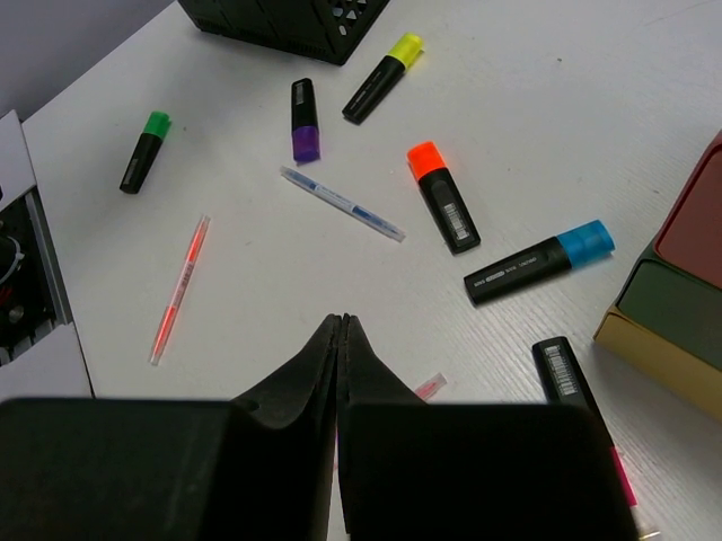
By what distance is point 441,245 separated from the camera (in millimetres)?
362

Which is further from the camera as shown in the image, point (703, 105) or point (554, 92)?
point (554, 92)

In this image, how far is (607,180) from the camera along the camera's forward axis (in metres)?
0.337

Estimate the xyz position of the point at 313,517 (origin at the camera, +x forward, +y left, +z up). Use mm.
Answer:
(73, 8, -40)

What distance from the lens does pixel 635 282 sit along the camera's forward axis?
0.193m

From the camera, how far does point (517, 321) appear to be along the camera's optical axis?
1.050 feet

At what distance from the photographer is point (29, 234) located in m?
0.536

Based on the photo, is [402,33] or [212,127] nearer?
[402,33]

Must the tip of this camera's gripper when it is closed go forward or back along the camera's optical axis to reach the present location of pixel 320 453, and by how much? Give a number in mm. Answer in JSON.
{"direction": "back", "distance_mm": 103}

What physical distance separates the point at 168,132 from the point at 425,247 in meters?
0.365

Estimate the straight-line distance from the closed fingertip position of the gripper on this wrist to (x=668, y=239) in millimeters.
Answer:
122

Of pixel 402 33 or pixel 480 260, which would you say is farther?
pixel 402 33

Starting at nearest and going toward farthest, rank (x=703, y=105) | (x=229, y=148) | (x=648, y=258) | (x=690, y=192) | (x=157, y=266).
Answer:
(x=690, y=192)
(x=648, y=258)
(x=703, y=105)
(x=157, y=266)
(x=229, y=148)

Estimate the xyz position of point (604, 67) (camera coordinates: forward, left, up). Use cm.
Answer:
(37.4, -20.8, 18.0)

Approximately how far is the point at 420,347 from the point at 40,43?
70.3 cm

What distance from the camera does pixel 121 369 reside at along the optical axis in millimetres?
420

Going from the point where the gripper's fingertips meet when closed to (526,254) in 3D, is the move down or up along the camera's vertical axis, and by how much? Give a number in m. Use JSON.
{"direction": "up", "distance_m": 0.033}

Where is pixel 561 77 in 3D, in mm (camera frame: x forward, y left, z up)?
(384, -175, 176)

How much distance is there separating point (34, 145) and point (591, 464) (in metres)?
0.787

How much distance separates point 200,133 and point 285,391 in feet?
1.638

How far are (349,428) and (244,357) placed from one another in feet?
1.207

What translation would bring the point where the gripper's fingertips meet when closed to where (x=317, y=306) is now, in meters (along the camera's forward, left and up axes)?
(0.228, 0.031, -0.008)

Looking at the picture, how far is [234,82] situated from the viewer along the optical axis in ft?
1.732

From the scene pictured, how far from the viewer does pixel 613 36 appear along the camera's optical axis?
382mm

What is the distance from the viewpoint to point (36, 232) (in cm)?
53.9

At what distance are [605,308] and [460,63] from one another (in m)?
0.269

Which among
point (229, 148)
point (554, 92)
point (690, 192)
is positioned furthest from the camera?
point (229, 148)
